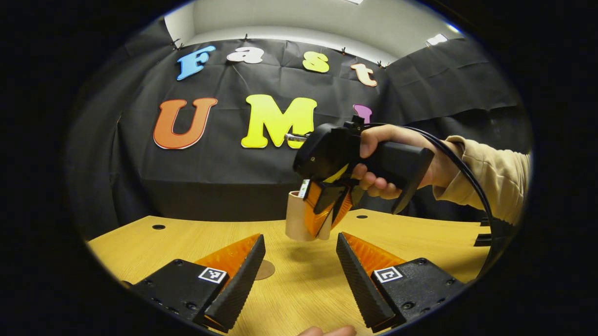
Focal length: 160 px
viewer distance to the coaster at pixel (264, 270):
232 mm
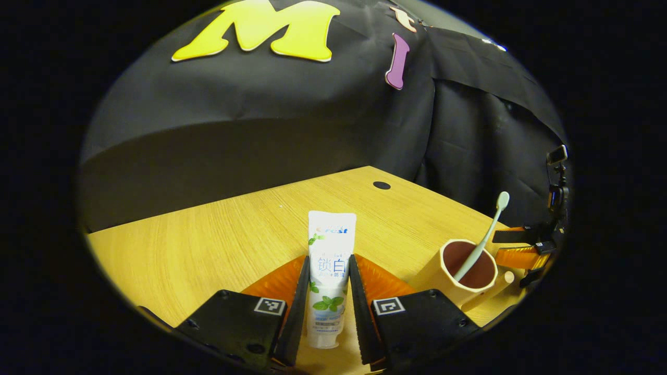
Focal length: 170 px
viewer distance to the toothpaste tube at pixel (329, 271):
128 mm
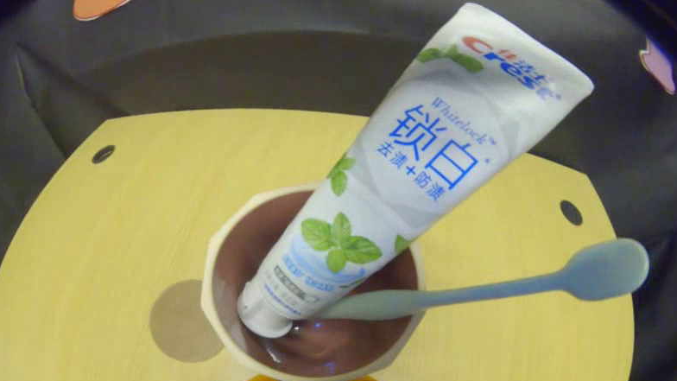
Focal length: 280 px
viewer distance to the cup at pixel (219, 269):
87 mm
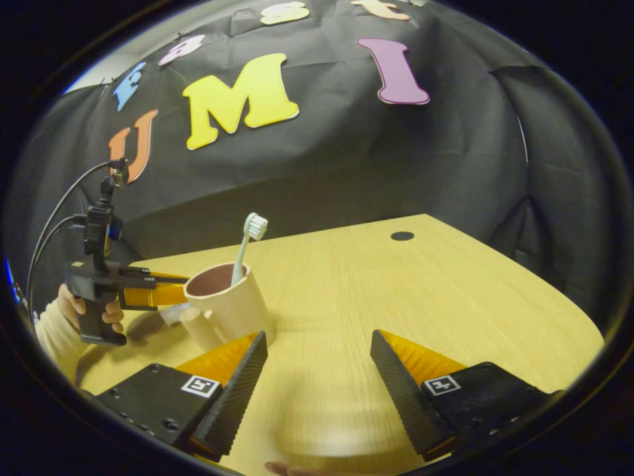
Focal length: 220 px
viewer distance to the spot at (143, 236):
593 mm
